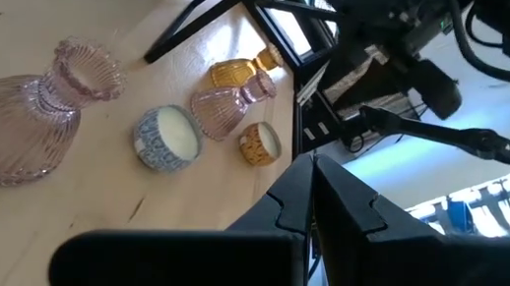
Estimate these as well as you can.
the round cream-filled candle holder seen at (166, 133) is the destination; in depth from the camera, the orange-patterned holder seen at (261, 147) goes closer
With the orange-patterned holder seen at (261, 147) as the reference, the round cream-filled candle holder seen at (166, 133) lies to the left in the picture.
